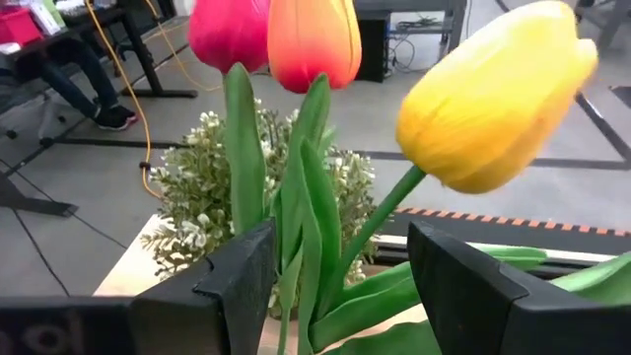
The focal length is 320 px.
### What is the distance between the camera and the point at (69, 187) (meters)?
1.907 m

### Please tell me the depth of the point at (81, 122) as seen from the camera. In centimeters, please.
249.0 cm

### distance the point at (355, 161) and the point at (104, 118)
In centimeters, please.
265.7 cm

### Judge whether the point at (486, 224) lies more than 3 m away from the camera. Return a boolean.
false

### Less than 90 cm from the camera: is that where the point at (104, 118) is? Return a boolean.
false

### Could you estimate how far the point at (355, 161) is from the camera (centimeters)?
22.9 cm

